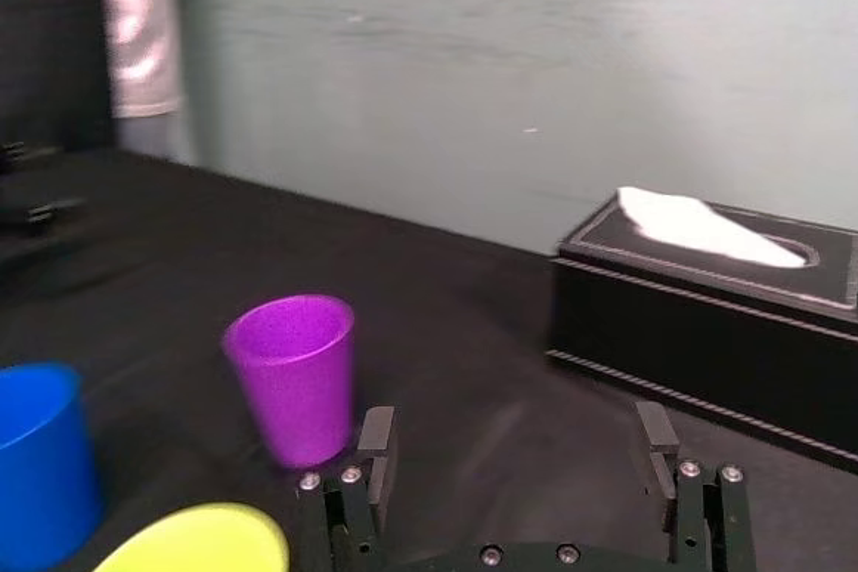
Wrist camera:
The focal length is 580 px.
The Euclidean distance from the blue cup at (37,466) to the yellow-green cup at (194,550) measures 10.3cm.
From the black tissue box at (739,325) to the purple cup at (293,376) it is 24.4cm.
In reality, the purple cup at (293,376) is 6.0cm wide.
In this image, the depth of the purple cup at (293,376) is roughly 29.3cm.
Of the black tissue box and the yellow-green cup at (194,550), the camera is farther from the black tissue box.
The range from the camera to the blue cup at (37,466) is 25.2cm.
